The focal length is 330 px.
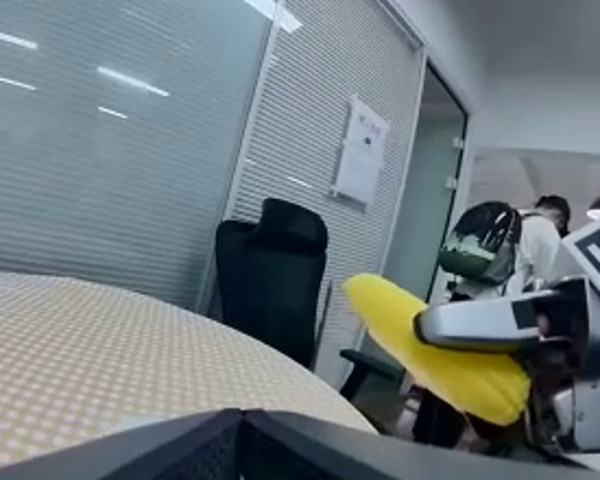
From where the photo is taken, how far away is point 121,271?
0.914 metres

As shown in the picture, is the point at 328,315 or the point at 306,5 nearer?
the point at 306,5

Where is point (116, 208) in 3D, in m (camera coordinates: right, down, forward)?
(-0.539, -0.099, 0.874)

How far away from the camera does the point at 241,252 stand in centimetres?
104.4

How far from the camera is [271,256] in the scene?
3.712ft

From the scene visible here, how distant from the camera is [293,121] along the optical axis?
4.252ft

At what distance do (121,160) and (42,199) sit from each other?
0.255 metres

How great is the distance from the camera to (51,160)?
2.355 feet

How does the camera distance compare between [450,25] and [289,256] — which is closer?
[289,256]

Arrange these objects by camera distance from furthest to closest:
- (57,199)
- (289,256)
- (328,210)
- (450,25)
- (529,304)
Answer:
(450,25) → (328,210) → (289,256) → (57,199) → (529,304)

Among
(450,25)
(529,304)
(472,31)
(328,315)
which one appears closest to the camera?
(529,304)

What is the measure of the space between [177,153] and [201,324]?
1.862 ft

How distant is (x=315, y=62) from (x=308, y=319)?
106.9 cm

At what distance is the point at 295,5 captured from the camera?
3.969 ft

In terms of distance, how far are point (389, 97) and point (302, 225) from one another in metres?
1.037

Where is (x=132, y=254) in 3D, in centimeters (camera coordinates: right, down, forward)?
(-51.9, 4.3, 93.0)

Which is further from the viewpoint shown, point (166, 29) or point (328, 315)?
point (328, 315)

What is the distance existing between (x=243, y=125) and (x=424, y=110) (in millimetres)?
1883

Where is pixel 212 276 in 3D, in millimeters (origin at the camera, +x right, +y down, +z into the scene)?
(-313, 131, 1153)

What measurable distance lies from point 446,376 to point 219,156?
1031 mm

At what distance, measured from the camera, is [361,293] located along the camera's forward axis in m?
0.258

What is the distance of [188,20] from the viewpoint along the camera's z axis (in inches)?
36.17

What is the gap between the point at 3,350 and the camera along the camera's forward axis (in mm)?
324
